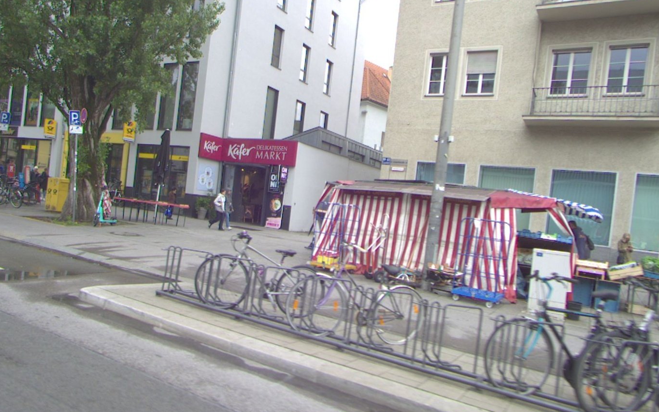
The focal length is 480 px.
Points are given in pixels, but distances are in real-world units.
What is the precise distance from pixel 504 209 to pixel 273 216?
15192mm

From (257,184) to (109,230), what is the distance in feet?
48.9

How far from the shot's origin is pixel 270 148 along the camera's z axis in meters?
23.9

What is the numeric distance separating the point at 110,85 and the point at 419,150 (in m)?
12.3

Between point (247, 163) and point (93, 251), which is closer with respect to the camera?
point (93, 251)

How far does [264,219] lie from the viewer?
24.0m

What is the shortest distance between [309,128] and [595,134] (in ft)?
61.9

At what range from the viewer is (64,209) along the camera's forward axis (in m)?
17.7

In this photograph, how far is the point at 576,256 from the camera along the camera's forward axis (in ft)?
33.2

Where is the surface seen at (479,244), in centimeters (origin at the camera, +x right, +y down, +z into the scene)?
(304, 75, 985)

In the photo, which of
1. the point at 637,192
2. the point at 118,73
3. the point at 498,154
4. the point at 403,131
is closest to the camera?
the point at 118,73

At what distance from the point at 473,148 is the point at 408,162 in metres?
2.73

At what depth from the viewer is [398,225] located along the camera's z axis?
1086 centimetres

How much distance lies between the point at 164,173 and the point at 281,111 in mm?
12380

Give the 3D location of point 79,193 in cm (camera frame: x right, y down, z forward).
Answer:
(-818, -39, 1526)

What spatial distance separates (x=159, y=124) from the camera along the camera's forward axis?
2575cm

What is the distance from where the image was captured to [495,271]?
9611mm

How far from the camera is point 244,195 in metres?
27.1

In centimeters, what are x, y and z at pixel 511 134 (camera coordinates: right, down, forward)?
(704, -268, 1885)

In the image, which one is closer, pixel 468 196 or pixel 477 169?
pixel 468 196

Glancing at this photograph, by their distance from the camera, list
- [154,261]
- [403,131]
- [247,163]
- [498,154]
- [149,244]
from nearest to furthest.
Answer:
[154,261] → [149,244] → [498,154] → [403,131] → [247,163]

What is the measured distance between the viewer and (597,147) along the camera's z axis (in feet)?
57.3

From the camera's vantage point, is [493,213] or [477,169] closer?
[493,213]
